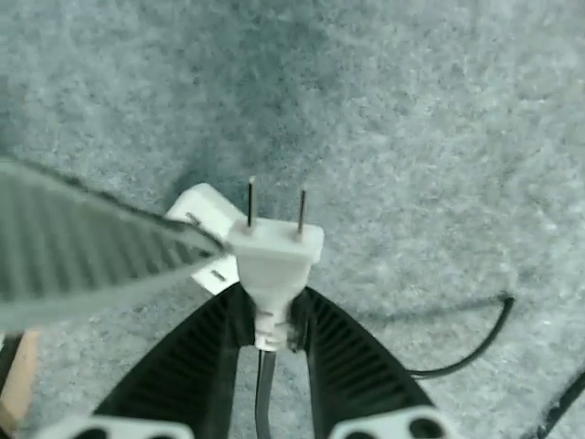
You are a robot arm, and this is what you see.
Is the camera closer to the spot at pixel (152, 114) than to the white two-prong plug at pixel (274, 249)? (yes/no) no
